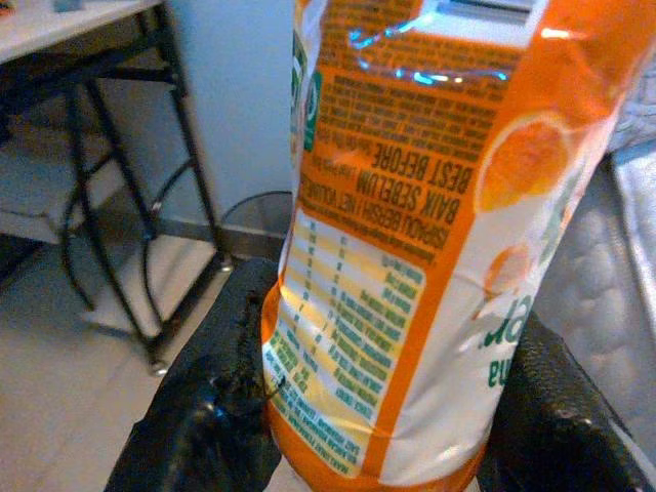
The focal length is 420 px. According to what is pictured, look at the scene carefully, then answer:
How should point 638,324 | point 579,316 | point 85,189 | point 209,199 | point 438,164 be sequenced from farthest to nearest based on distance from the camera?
point 209,199, point 85,189, point 579,316, point 638,324, point 438,164

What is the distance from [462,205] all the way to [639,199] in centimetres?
54.3

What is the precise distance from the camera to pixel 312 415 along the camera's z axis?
0.200 ft

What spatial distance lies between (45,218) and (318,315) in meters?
1.035

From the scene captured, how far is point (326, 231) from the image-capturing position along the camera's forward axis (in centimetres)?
5.9

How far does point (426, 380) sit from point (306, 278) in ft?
0.071

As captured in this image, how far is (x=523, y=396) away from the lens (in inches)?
2.37

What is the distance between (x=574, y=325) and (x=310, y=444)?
0.540 metres

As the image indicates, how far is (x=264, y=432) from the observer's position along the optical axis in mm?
63

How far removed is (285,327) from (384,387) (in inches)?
0.67

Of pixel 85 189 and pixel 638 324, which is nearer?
pixel 638 324

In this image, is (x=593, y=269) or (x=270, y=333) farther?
(x=593, y=269)

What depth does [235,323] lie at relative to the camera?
0.221ft

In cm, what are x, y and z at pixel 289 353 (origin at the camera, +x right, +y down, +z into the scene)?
(-0.5, 1.6, 6.2)

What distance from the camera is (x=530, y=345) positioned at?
64 mm

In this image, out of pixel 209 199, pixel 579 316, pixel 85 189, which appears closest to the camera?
pixel 579 316

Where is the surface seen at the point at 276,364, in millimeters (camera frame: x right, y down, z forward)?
(-8, 18, 64)

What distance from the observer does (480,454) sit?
6.2 cm

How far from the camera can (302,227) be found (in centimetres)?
6.1

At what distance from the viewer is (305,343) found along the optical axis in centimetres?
6.1

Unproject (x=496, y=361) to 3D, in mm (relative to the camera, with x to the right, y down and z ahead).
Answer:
(24, 17, 58)

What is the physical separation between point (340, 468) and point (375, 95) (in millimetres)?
52

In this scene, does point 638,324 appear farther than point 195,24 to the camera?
No
